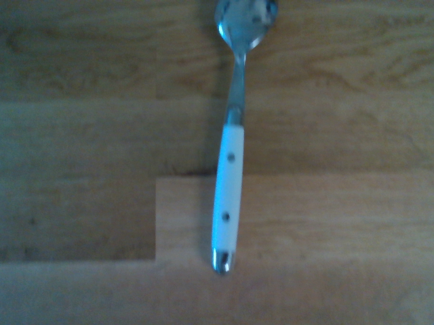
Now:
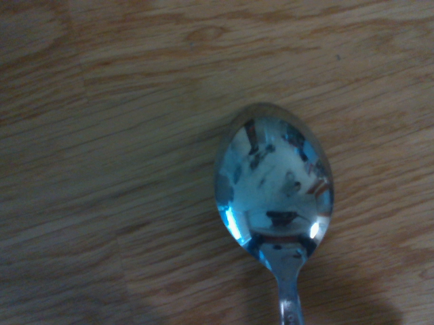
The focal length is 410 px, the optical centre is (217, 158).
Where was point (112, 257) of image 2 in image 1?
[151, 38]
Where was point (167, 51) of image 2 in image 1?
out of view
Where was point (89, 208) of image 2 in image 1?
[145, 10]
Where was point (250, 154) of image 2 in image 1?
out of view
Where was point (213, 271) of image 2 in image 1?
[204, 57]
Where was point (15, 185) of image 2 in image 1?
out of view
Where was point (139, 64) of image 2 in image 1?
out of view
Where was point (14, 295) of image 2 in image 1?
[96, 46]
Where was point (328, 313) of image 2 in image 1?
[260, 91]
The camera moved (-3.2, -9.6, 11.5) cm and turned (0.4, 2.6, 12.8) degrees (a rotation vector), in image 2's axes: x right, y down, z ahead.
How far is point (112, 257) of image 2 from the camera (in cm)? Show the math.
In image 1: (151, 38)
Lens distortion: small
Corrected for the turn = (151, 38) rotated by (-0.4, -2.6, -12.8) degrees = (107, 60)
Shift in y = 60 - 257 = -197 px
Pixels from centre = 60 - 158 = -98 px
Depth = (focal length × move down - pixels from centre × move ahead) / shift = (410 × (-9.6) - (-98) × 11.5) / (-197) = (-3936 - (-1127)) / (-197) = -2809 / (-197) = 14.3 cm
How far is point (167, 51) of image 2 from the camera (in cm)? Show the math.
In image 1: out of view, so can't triangulate
Depth by eye ≈ 15.2 cm
